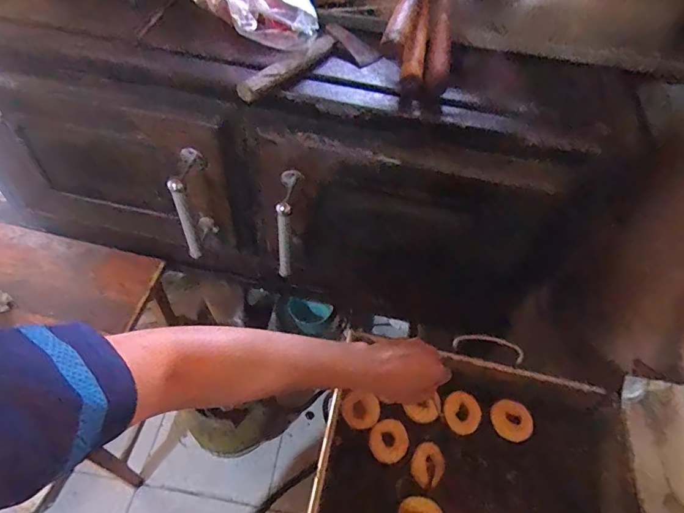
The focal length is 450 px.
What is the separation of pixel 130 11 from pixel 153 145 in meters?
0.211

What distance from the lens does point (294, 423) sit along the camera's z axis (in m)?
1.530

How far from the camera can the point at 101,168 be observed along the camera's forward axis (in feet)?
2.868

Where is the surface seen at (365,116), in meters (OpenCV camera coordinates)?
(0.035, -0.213, 0.681)

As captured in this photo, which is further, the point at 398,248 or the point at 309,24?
the point at 398,248

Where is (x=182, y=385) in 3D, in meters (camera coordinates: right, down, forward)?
(-0.150, 0.121, 0.422)

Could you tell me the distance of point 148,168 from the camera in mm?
847

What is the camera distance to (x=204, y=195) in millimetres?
867

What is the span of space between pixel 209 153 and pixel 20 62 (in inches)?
12.29

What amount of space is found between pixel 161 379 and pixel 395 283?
782 mm

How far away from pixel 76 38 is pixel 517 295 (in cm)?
105.0

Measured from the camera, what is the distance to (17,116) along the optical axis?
80.1 centimetres

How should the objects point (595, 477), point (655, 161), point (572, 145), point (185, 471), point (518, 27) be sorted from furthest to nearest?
point (185, 471) > point (655, 161) > point (518, 27) > point (595, 477) > point (572, 145)

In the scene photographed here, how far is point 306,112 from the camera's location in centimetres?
69.2

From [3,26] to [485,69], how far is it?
783 millimetres

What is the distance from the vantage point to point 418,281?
1.132 meters

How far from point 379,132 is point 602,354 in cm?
78.0

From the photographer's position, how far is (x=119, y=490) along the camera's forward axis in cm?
136.5

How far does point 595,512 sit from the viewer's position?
28.27 inches

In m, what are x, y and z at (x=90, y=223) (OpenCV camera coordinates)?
(-0.583, -0.077, 1.038)

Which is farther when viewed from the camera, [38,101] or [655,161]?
[655,161]

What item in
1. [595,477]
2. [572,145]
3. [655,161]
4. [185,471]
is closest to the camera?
[572,145]
